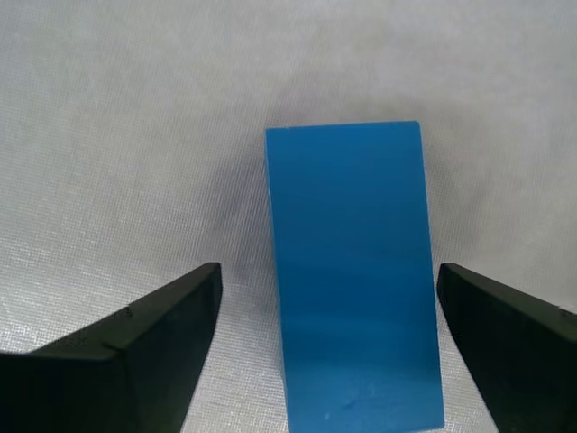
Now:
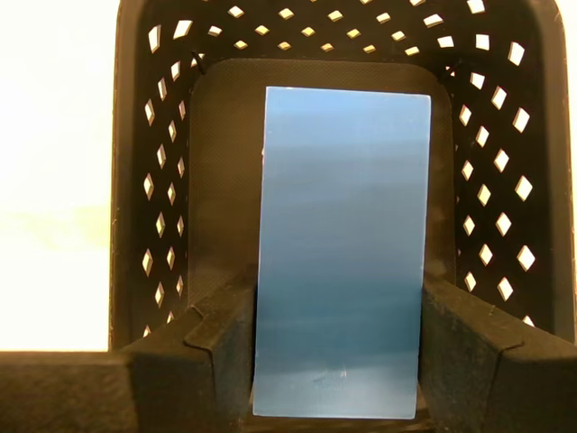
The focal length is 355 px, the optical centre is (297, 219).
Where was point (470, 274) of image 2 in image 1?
out of view
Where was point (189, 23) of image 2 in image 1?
out of view
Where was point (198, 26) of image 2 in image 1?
out of view
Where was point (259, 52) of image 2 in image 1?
out of view
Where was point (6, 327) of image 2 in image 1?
out of view
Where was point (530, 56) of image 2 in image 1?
out of view
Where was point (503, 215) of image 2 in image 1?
out of view
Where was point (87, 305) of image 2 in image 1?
out of view
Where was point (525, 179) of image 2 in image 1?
out of view
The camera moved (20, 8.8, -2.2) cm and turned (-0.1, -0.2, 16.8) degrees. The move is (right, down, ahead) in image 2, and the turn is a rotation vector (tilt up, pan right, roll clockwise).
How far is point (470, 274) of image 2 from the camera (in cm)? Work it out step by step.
Same point in image 1: out of view, so can't triangulate
Depth by eye: about 15.3 cm
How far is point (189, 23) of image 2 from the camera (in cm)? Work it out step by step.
Same point in image 1: out of view, so can't triangulate
Depth by eye: about 12.8 cm
